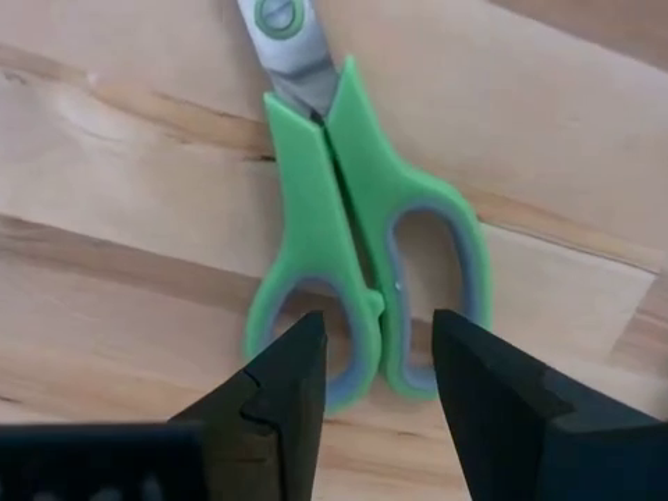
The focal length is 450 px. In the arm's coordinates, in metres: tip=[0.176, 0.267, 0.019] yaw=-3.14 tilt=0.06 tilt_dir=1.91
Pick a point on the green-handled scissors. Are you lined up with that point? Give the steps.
Green-handled scissors: pixel (329, 139)
Going straight down, the gripper lands at: (376, 284)
Offset right in the image ≈ -0.013 m
Offset up in the image ≈ 0.041 m
Image right, in the arm's axes = (cos(yaw), sin(yaw)) = (cos(-3.14), sin(-3.14)) = (-1.000, -0.002)
Image up, in the arm's axes = (-sin(yaw), cos(yaw)) = (0.002, -1.000)
Move = offset right × image right + offset up × image up = -0.013 × (-1.000, -0.002) + 0.041 × (0.002, -1.000) = (0.013, -0.041) m
New position = tip + move = (0.176, 0.267) + (0.013, -0.041) = (0.189, 0.226) m
Length of the move = √(0.013² + (-0.041)²) = 0.043 m
Lined up (within 0.02 m)? 0.043 ≥ 0.02, so no
